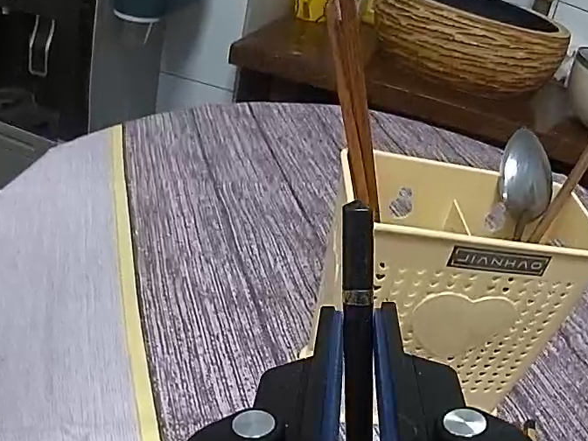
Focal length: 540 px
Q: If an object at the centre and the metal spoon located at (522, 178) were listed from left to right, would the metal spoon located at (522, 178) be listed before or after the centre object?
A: after
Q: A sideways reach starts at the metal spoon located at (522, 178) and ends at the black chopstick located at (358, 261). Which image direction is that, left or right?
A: left
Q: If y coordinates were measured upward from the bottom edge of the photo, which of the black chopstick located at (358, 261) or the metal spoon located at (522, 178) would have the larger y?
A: the metal spoon
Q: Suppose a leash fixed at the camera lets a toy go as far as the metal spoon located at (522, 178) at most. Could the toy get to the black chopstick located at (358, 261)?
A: yes
